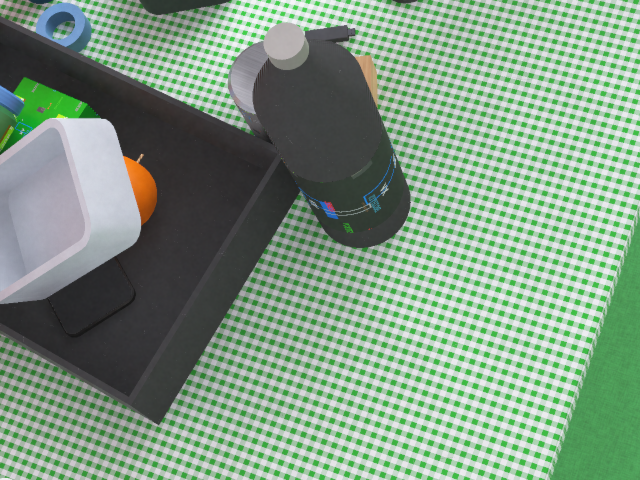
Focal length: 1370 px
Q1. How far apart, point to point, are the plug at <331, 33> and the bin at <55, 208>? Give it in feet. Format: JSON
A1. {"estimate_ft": 1.0}

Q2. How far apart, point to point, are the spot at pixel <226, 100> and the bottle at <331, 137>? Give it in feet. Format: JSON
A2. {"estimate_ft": 1.0}

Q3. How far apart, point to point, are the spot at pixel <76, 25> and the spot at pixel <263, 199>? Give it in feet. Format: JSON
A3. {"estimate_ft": 1.0}

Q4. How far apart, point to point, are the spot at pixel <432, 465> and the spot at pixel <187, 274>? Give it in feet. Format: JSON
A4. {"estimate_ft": 1.0}

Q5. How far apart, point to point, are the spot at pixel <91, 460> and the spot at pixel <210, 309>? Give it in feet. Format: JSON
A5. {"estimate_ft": 0.6}

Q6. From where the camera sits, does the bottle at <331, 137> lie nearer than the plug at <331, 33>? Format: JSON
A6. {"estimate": true}

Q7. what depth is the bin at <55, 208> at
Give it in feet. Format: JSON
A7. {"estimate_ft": 4.0}

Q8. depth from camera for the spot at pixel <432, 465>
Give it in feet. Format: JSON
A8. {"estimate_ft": 3.8}

